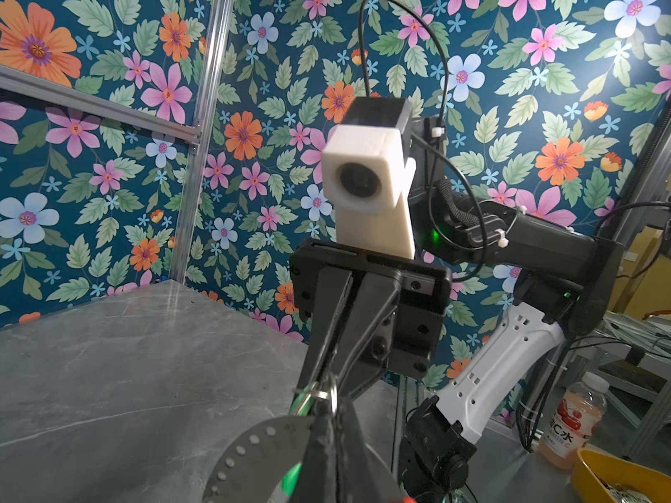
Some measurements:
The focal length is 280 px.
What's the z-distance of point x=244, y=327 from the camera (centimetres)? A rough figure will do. about 72 cm
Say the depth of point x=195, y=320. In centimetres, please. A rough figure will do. about 69 cm
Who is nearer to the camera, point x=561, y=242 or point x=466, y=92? point x=561, y=242
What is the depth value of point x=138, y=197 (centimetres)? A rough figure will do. about 70 cm
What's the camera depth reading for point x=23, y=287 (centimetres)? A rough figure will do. about 54 cm
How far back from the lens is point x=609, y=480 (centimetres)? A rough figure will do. about 57 cm
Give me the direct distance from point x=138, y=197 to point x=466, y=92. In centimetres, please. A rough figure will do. about 80 cm
